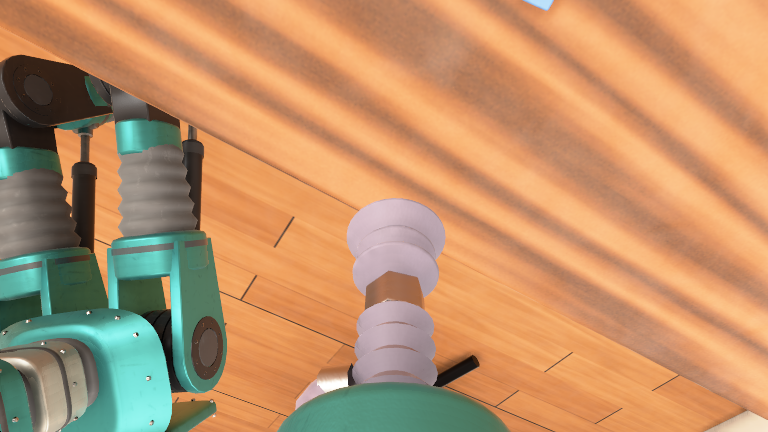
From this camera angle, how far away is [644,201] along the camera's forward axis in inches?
12.79

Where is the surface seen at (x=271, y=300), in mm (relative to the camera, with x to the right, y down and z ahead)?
(-347, 261, 1521)

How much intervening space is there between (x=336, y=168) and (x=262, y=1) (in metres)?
0.108

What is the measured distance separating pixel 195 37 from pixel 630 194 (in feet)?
0.929

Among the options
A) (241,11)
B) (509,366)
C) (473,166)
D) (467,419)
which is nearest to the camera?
(467,419)

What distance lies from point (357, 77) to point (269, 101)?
2.19 inches

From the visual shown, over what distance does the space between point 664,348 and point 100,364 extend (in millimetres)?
579

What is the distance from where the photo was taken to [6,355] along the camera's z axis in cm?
49.6

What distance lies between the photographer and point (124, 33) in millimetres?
274

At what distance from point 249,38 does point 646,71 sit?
0.220 meters

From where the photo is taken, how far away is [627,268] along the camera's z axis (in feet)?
1.185

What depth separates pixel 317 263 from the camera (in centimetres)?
141.6

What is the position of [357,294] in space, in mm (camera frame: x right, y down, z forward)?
(-80, 237, 1486)

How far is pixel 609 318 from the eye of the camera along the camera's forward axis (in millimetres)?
394

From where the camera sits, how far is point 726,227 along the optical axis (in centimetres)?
33.4

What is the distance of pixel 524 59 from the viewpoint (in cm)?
27.2

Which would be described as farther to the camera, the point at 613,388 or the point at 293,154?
the point at 613,388

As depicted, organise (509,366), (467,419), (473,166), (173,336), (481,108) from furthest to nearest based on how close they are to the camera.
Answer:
(509,366) → (173,336) → (473,166) → (481,108) → (467,419)

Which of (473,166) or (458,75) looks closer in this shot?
(458,75)

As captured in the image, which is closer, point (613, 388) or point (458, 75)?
point (458, 75)

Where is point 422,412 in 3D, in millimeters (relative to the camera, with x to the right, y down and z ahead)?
(5, 26, 66)

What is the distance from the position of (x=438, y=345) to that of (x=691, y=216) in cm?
135.0

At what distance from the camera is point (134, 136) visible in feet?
1.982
